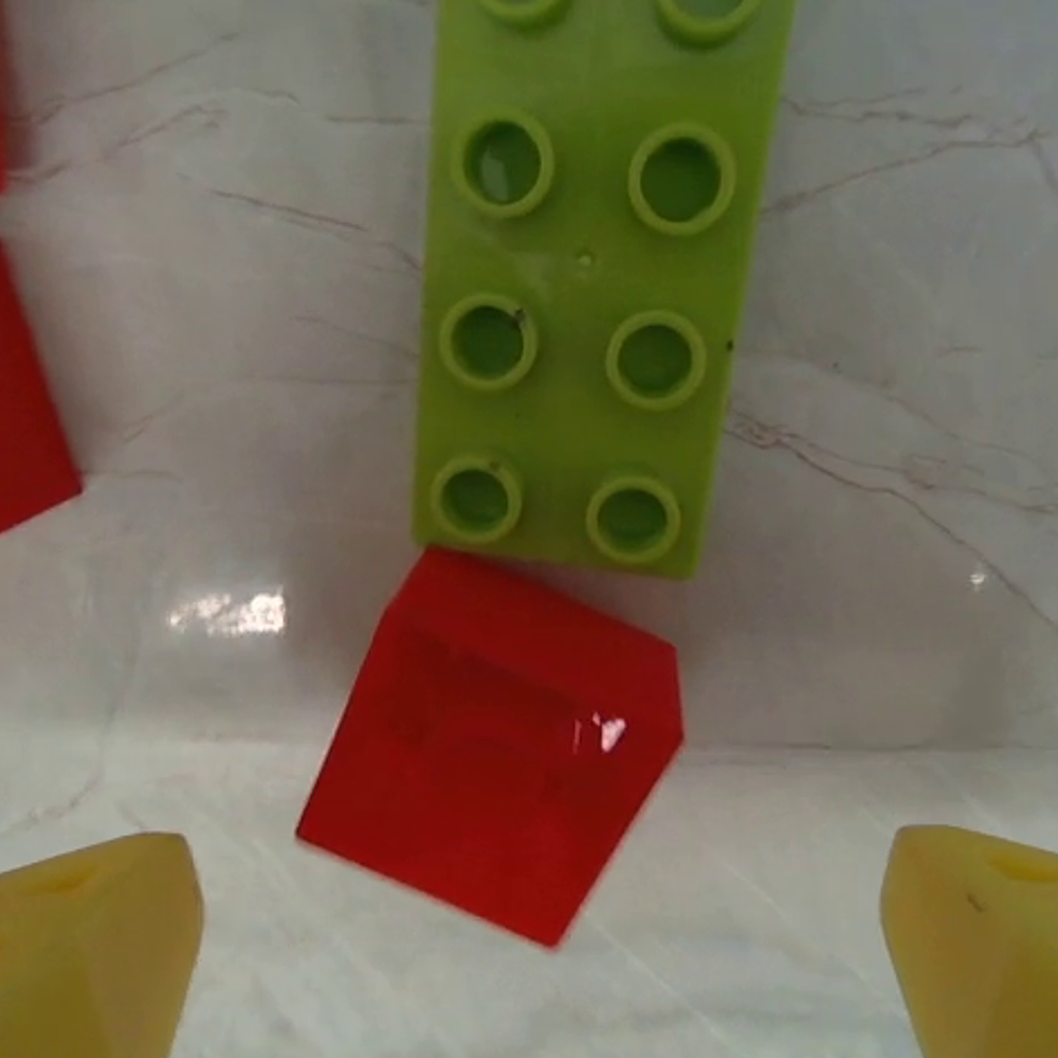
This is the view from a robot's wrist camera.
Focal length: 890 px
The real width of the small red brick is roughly 3 centimeters.
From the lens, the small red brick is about 9 centimeters away.
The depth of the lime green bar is 8 centimeters.
